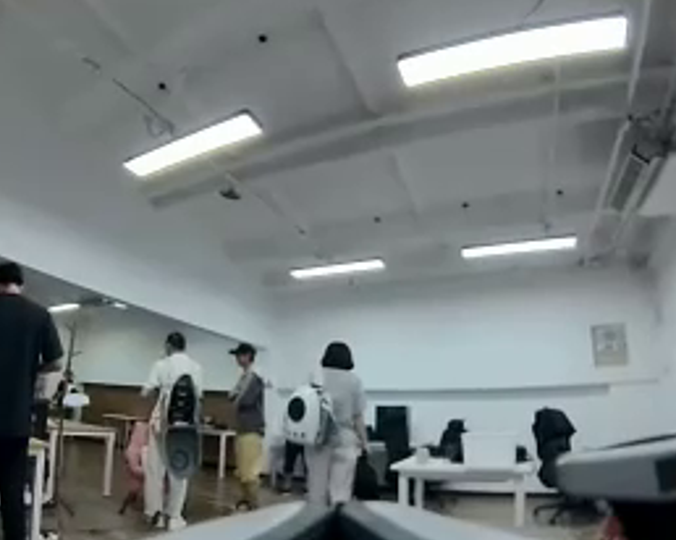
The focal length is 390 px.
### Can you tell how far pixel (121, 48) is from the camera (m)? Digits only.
2.70

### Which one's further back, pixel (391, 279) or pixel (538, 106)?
pixel (391, 279)

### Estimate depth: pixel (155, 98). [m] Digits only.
3.17

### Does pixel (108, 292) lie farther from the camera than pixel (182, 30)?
yep

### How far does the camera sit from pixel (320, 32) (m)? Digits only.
2.65

